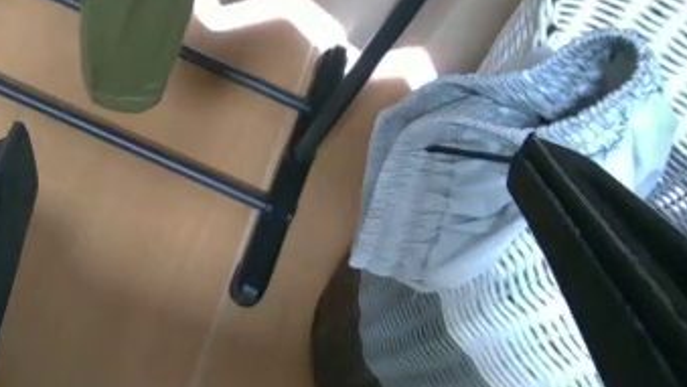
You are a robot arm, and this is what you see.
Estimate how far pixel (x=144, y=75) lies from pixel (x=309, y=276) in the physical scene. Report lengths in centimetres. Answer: About 38.8 cm.
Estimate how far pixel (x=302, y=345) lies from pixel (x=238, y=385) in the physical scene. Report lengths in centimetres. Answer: About 9.3 cm.
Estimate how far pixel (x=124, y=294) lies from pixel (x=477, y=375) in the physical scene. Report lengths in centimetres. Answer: About 41.1 cm.
